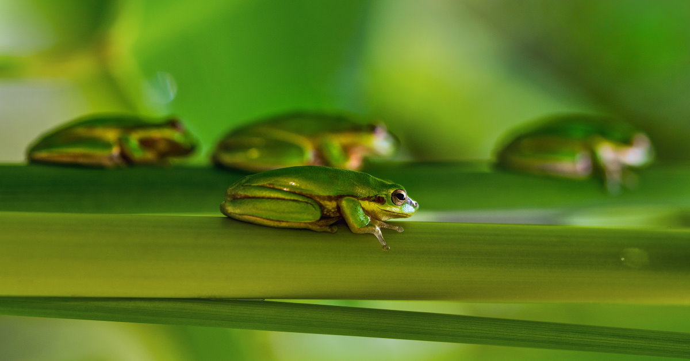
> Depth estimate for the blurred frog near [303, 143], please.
About 12.5 centimetres
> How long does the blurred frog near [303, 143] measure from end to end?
About 3.1 centimetres
